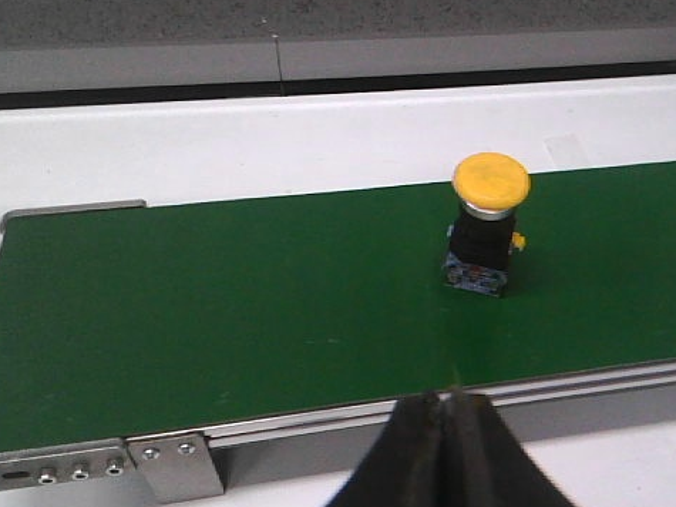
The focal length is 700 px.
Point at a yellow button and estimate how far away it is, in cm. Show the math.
Pixel: (488, 180)
Edges: (453, 181), (530, 181)
Size in the image = 530 - 453 = 77 px
Real size: about 3.7 cm
Depth = focal length * real size / size in the image = 700 * 3.7 / 77 = 33.6 cm
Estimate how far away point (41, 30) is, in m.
0.508
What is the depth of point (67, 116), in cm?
55.2
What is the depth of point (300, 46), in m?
0.562
